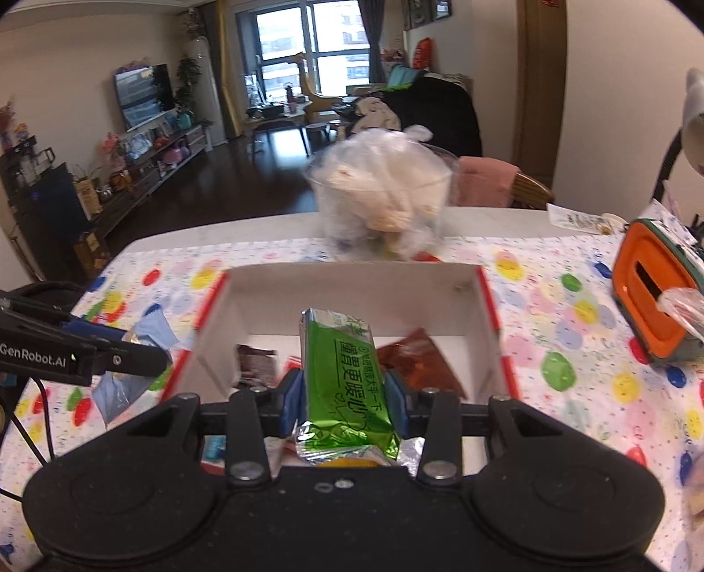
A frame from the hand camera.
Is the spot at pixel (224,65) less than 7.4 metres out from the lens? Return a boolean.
True
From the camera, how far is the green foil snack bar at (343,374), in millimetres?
142
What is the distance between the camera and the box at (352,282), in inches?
13.7
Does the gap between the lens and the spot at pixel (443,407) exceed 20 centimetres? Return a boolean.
False
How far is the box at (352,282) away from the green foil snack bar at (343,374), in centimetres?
21.4
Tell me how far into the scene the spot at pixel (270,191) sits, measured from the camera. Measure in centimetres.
258.8
